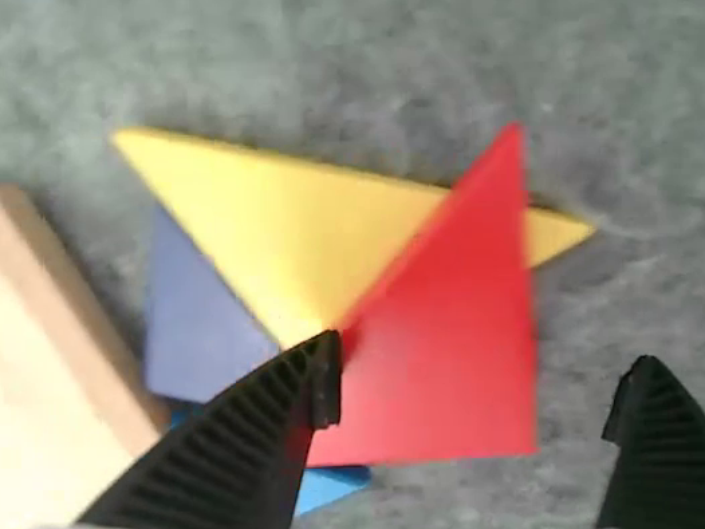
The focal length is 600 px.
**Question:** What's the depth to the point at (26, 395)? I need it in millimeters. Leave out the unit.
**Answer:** 161

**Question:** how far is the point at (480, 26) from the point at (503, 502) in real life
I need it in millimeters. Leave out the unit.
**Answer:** 115

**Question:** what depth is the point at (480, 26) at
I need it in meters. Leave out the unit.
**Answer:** 0.123

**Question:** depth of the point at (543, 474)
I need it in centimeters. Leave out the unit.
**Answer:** 15.0

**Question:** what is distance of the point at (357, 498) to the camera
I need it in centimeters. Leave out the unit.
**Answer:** 15.9

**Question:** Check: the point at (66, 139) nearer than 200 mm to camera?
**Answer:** Yes

